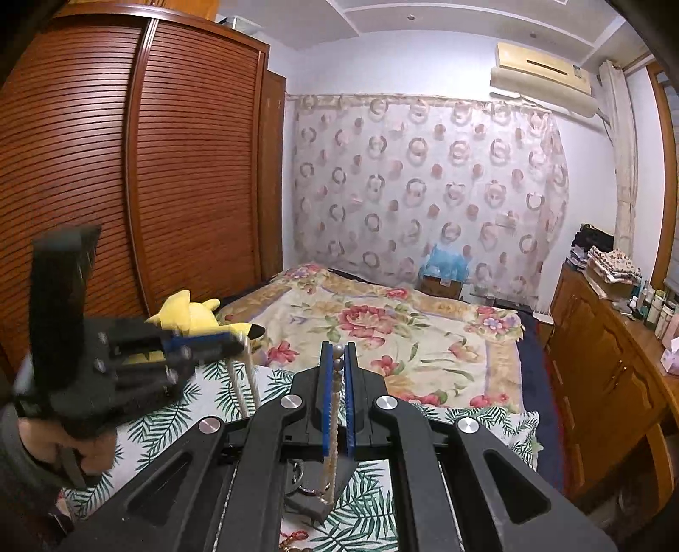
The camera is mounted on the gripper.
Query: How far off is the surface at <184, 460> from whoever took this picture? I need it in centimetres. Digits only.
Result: 5.2
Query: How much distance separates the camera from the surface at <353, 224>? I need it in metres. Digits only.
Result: 2.164
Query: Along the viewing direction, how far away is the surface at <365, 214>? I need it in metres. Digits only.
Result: 2.092
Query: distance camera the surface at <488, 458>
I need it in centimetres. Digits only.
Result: 5.4
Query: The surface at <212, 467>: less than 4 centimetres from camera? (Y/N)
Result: N.
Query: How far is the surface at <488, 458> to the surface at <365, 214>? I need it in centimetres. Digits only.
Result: 214.5
